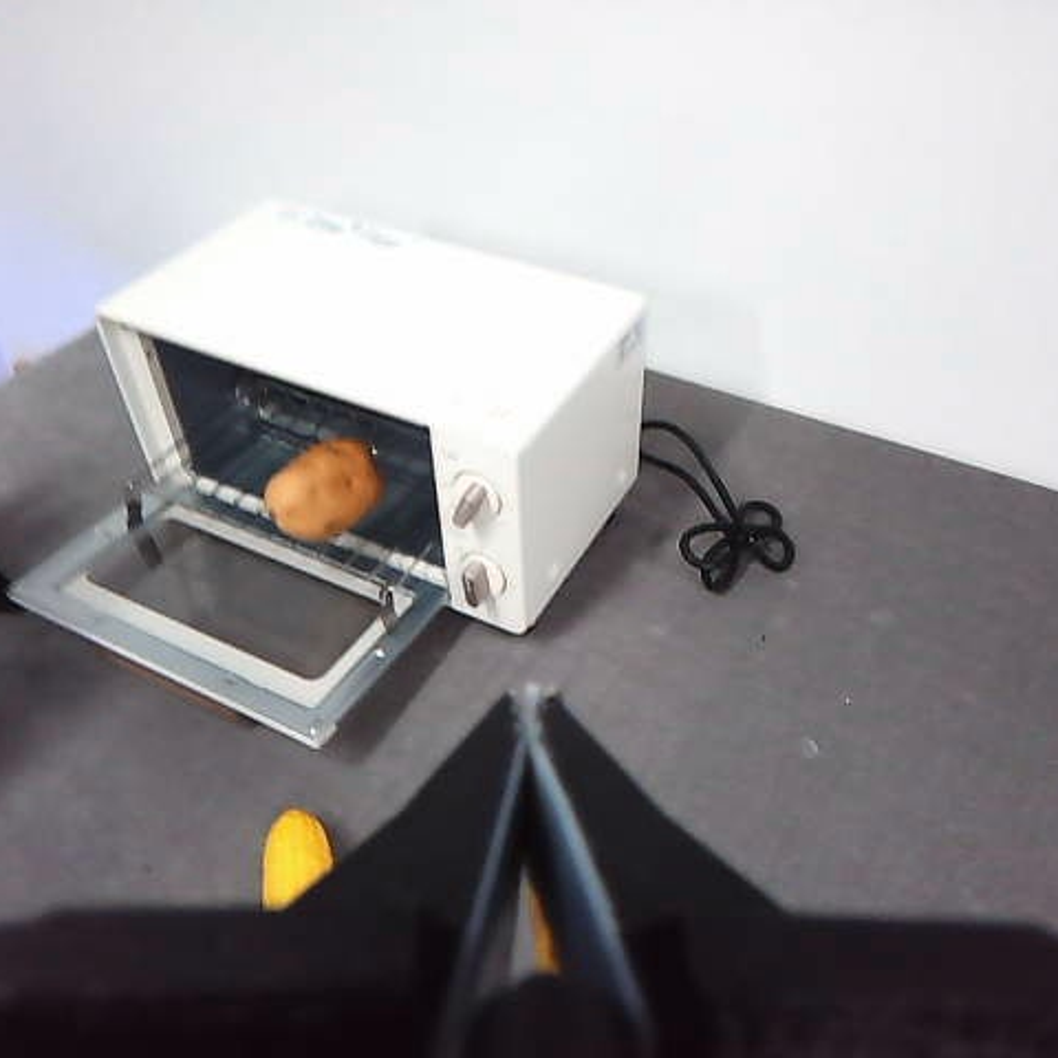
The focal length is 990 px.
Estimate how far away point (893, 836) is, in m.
0.64
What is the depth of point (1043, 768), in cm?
67.3
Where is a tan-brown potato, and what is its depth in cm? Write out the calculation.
Pixel: (322, 486)
Endpoints: (277, 523), (374, 458)
Span in pixels = √((374 - 277)² + (523 - 458)²) = 117 px
Physical span ≈ 8.4 cm
Depth = focal length × physical span / span in pixels = 990 × 8.4 / 117 = 71.1 cm
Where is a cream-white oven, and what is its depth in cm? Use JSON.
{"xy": [472, 355], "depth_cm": 67.6}
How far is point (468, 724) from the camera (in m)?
0.71
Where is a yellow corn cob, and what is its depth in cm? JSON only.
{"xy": [298, 858], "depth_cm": 59.5}
